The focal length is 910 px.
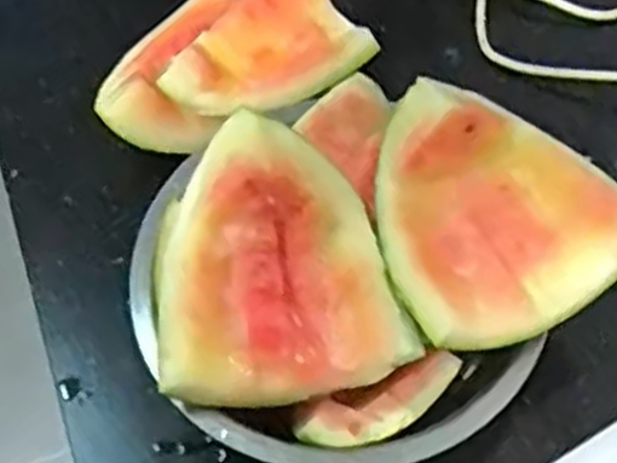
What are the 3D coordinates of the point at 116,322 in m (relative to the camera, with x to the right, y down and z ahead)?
(-0.136, 0.065, 0.643)

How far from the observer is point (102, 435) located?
2.036 feet

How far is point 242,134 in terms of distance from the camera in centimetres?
55.6

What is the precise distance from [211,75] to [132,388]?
233mm

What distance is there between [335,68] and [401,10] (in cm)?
34.8

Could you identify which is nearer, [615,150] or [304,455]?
[304,455]

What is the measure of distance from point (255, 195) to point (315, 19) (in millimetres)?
213

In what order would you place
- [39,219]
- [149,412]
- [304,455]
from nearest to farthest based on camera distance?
[304,455]
[149,412]
[39,219]

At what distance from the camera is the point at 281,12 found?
0.71m

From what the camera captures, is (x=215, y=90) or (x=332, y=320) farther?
(x=215, y=90)

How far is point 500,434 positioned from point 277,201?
25.9 cm

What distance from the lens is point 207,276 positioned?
55.1 cm

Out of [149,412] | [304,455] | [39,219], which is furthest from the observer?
[39,219]

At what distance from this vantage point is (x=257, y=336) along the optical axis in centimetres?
53.5

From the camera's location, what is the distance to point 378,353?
52.3 centimetres

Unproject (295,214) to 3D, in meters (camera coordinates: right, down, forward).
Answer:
(-0.008, -0.010, 0.556)

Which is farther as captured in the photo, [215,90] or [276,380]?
[215,90]

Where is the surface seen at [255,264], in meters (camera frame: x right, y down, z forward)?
(-0.032, 0.020, 0.557)

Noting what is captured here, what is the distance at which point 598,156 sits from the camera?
0.73 meters

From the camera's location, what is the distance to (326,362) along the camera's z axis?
1.742 ft

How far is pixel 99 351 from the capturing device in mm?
639

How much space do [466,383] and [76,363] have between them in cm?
27.3
